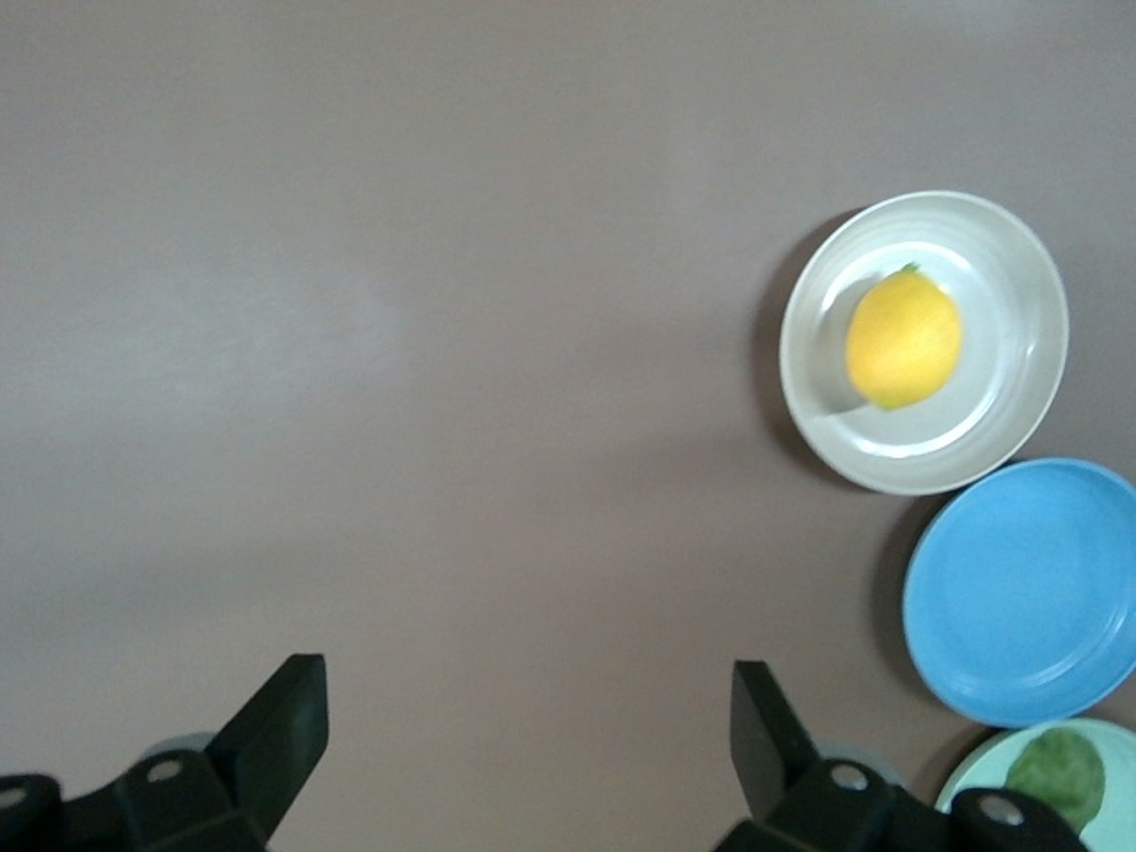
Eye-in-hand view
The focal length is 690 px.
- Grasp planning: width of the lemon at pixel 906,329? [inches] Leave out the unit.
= 2.9
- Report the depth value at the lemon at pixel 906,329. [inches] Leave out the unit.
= 16.0
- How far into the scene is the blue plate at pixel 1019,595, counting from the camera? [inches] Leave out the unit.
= 19.7
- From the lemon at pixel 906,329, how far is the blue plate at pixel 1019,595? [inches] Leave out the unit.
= 9.5
